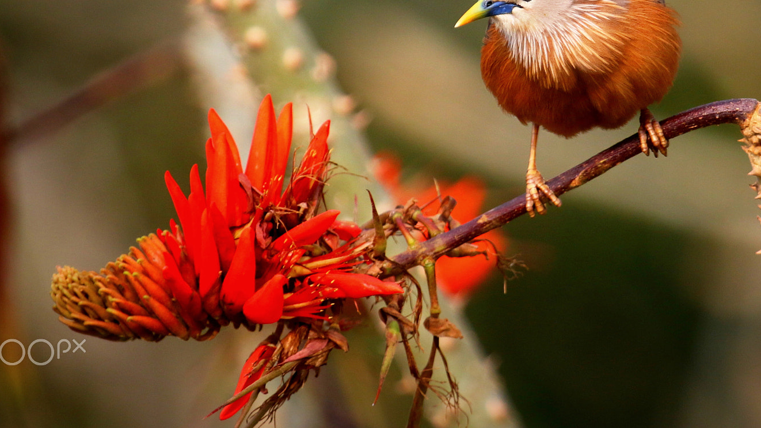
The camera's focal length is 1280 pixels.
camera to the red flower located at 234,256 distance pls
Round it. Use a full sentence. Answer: The red flower located at 234,256 sits 15 inches from the camera.
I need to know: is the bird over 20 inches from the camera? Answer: no
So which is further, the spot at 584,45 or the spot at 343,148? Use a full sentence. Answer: Between the spot at 343,148 and the spot at 584,45, the one that lies farther from the camera is the spot at 343,148.
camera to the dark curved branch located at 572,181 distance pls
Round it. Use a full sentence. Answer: Relative to the camera, the dark curved branch located at 572,181 sits at a depth of 16 inches.
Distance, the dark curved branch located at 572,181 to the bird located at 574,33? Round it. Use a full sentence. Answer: From the dark curved branch located at 572,181 to the bird located at 574,33 it is 2 inches.
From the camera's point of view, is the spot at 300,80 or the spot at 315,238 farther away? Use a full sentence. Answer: Ranking the spot at 315,238 and the spot at 300,80 by depth, the farther comes out as the spot at 300,80.
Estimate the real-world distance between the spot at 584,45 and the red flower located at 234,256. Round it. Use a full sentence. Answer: As the crow flies, the spot at 584,45 to the red flower located at 234,256 is 5 inches.
